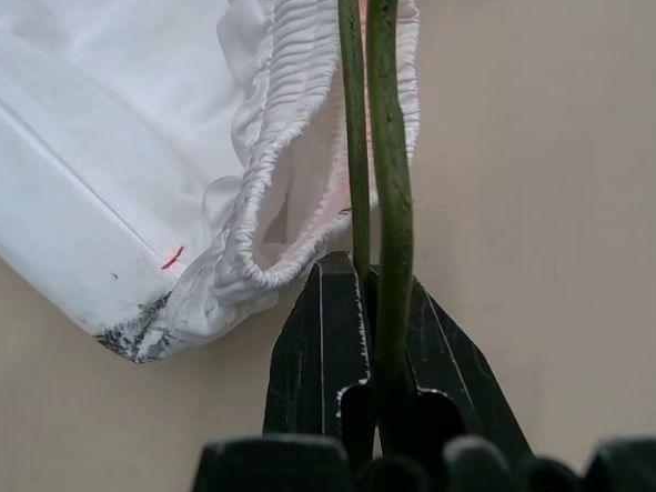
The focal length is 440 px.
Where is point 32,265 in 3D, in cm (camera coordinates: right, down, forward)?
(-8.9, 0.6, 13.0)

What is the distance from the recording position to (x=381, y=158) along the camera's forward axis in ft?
0.198

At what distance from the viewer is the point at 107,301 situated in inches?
4.99

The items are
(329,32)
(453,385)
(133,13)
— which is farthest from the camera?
(133,13)

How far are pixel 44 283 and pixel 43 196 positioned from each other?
0.030 m

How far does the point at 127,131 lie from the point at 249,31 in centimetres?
7.3

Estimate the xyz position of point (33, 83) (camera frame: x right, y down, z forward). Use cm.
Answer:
(-11.2, -6.2, 16.4)

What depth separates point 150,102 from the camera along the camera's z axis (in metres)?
0.178

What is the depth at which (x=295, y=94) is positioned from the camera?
9.7cm

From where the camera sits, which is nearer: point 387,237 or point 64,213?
point 387,237

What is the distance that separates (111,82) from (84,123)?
2.5 cm

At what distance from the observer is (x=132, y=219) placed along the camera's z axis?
145 millimetres

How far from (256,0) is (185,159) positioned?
7.1 centimetres

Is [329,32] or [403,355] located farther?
[329,32]

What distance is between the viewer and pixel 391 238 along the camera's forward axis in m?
0.063

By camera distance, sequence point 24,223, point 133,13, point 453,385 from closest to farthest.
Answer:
point 453,385 < point 24,223 < point 133,13

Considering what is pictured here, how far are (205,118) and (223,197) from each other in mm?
70

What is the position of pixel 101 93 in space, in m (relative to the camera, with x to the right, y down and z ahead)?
(-0.091, -0.061, 0.173)

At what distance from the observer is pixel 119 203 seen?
14.7cm

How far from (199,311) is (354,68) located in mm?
64

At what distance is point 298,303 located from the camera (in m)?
0.074

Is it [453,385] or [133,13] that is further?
[133,13]

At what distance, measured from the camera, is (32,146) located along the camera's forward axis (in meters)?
0.146
